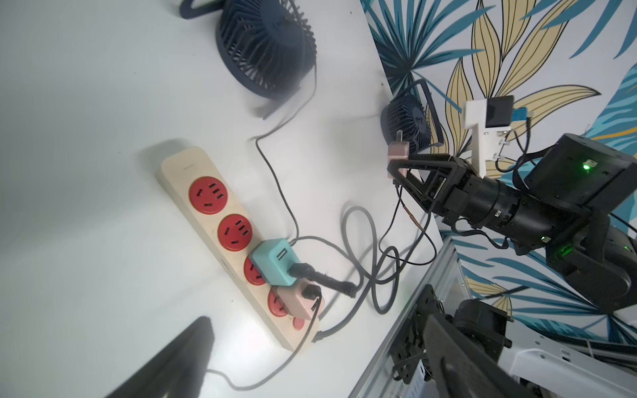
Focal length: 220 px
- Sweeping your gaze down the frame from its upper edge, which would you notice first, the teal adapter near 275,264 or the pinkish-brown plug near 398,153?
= the pinkish-brown plug
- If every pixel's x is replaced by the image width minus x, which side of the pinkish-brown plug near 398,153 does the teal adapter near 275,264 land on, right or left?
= right
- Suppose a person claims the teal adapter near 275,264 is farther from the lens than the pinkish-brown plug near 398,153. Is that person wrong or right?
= wrong
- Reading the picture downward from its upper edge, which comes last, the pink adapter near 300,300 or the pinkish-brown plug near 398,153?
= the pink adapter
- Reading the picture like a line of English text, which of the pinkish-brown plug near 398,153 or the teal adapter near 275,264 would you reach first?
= the teal adapter
